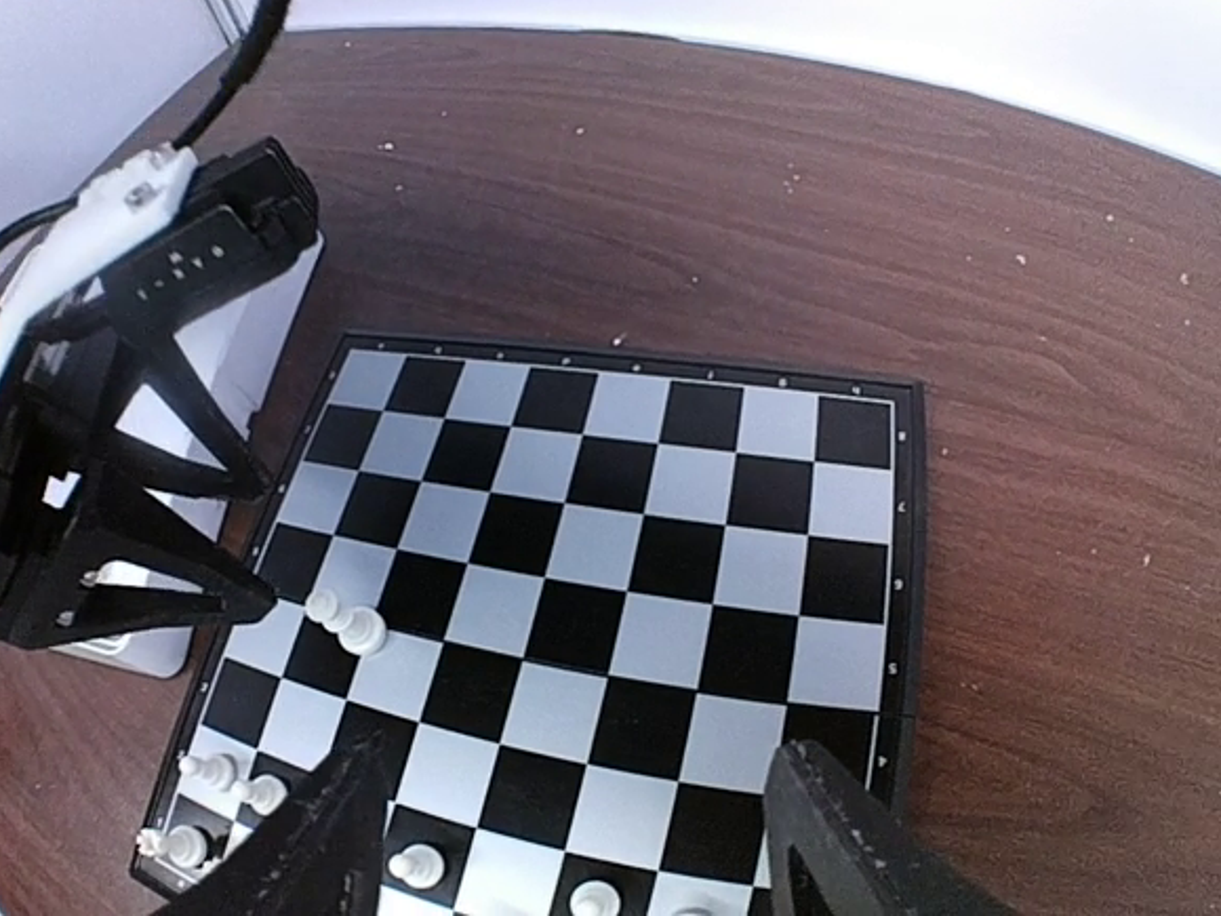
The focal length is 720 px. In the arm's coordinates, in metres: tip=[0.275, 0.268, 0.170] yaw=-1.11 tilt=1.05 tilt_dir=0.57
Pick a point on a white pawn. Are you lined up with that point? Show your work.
White pawn: at (419, 864)
Spot straight below the gripper: (656, 820)
Gap right in the image ~ -0.080 m
Gap up in the image ~ -0.016 m
Image right, in the arm's axes = (cos(yaw), sin(yaw)) = (cos(-1.11), sin(-1.11)) = (0.445, -0.896)
Image up, in the arm's axes = (-sin(yaw), cos(yaw)) = (0.896, 0.445)
Move = gap right * image right + gap up * image up = -0.080 * (0.445, -0.896) + (-0.016) * (0.896, 0.445) = (-0.050, 0.065) m
New position = tip + move = (0.275, 0.268) + (-0.050, 0.065) = (0.225, 0.333) m
Distance to move = sqrt((-0.050)**2 + 0.065**2) = 0.082 m
Lined up (within 0.02 m)? 0.082 >= 0.02, so no
